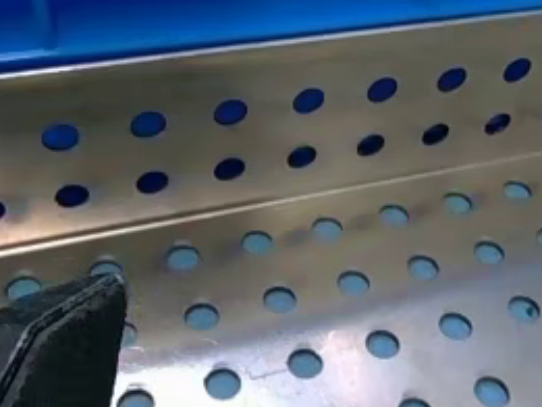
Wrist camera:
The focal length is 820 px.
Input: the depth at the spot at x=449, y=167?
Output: approx. 18.4 centimeters
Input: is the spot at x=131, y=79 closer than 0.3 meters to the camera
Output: yes
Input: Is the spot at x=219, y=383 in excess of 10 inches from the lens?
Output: no
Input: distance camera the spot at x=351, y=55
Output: approx. 15.1 centimeters
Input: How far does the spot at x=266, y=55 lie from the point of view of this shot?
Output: approx. 14.5 centimeters
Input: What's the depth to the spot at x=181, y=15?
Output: approx. 14.0 centimeters
